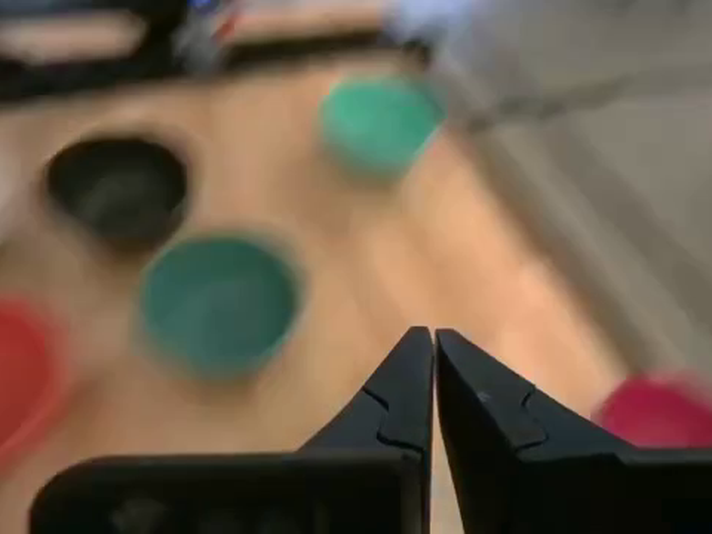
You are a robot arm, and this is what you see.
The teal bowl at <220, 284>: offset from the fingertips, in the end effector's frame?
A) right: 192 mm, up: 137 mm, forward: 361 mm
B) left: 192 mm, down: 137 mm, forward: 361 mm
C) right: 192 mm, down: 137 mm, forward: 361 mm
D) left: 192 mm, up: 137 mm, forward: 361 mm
B)

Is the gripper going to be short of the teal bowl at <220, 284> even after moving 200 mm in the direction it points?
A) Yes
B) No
A)

